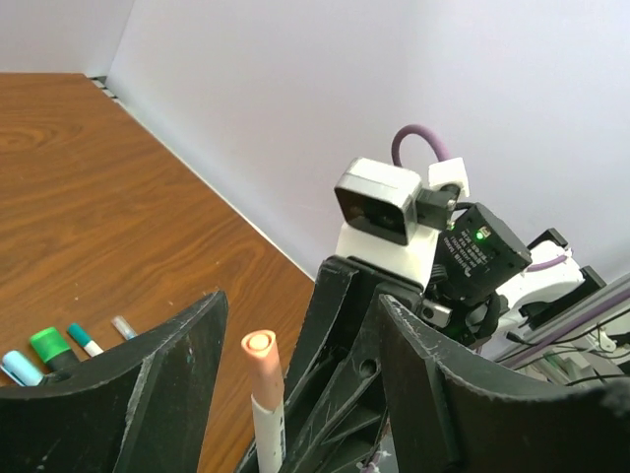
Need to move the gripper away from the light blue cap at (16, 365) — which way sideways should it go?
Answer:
right
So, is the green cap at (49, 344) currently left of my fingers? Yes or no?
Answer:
Yes.
